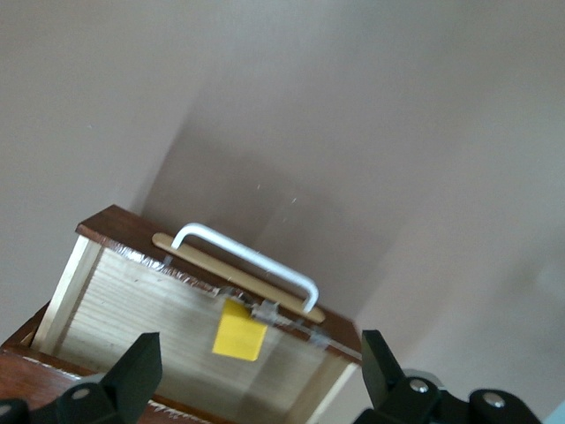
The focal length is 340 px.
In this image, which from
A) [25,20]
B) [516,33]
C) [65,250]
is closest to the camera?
[25,20]

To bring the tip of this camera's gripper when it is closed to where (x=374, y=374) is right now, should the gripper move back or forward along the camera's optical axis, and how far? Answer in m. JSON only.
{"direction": "back", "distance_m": 0.036}

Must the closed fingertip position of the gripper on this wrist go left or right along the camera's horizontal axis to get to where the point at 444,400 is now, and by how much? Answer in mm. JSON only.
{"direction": "right", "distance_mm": 59}

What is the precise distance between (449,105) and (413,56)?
83 millimetres

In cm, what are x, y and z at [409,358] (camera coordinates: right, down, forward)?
(21.8, 25.3, 59.4)

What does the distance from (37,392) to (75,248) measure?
149mm

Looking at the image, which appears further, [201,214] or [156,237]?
[201,214]

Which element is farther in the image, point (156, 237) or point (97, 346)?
point (97, 346)

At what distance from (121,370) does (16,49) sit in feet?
1.56

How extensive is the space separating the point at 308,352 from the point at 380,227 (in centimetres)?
20.9

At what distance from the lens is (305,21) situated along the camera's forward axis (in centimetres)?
41.9

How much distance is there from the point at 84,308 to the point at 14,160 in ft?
0.76

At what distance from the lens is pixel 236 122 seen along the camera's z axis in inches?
17.87

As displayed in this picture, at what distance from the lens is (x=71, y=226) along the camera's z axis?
1.599 feet

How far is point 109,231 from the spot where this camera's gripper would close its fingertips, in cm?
21.7

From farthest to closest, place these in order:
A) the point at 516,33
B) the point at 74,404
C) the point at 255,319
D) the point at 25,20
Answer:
the point at 516,33 → the point at 25,20 → the point at 255,319 → the point at 74,404

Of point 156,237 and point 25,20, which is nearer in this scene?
point 156,237

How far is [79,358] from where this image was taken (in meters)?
0.41

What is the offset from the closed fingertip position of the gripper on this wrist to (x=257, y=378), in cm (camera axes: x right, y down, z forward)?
(-2.4, 15.1, 27.1)

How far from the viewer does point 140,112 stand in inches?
17.49

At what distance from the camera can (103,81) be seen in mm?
430

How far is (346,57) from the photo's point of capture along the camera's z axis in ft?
1.42

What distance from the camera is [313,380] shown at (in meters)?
0.43

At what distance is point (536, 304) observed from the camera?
1.868ft

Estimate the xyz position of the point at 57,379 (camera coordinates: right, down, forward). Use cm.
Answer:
(-22.1, 16.2, 33.0)

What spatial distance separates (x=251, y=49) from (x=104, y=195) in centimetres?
28.1

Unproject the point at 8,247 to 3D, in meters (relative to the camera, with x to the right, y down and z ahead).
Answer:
(-0.403, 0.050, 0.493)
